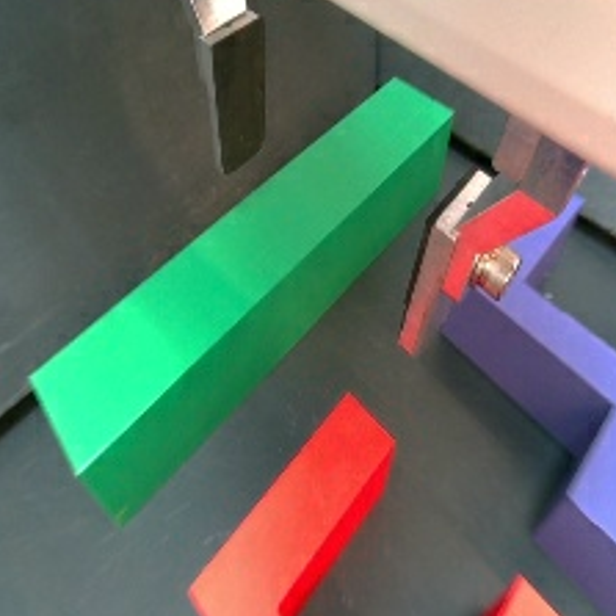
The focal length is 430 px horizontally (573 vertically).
the surface at x=476, y=189/the surface at x=75, y=164 closer to camera:
the surface at x=476, y=189
the surface at x=357, y=51/the surface at x=103, y=396 closer to camera:
the surface at x=103, y=396
the surface at x=227, y=553/the surface at x=236, y=142 closer to camera:
the surface at x=227, y=553
the surface at x=426, y=6 depth (from camera):
7 centimetres
dist the surface at x=426, y=6 to the surface at x=357, y=51:
22 centimetres
the surface at x=227, y=553 / the surface at x=476, y=189 distance:
10 centimetres
